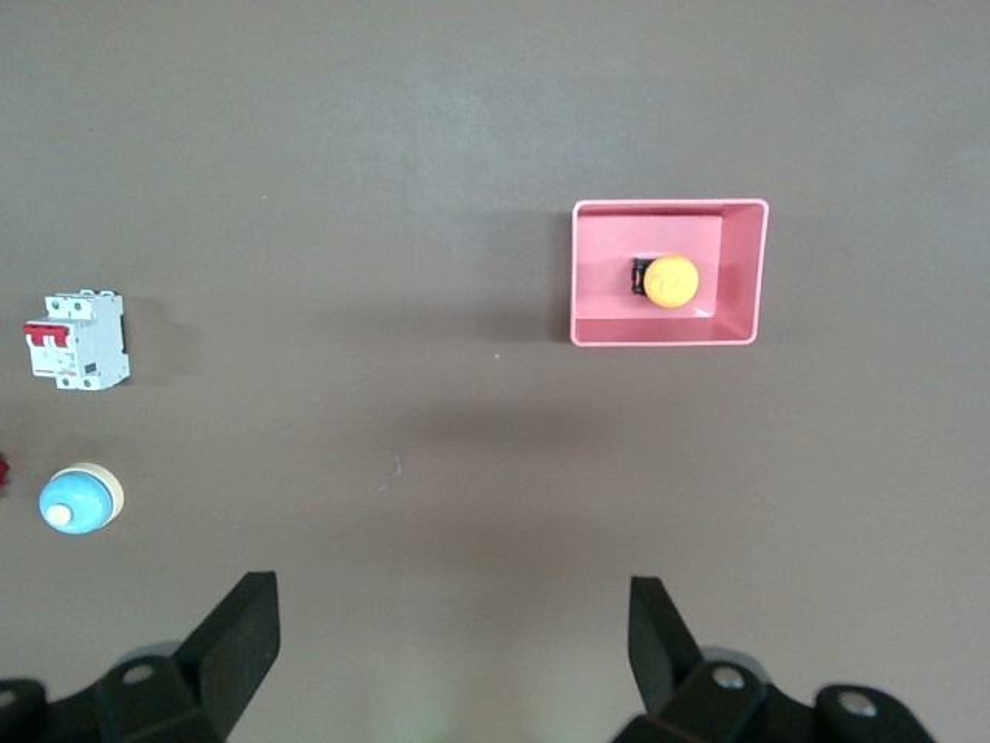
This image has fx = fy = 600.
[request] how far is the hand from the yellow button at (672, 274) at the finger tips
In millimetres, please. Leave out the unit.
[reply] 333
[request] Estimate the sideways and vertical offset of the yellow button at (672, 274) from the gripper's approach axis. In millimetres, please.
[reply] right 140 and up 100
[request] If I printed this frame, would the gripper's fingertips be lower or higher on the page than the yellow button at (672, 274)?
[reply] lower
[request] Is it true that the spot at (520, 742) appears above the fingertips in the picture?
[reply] no
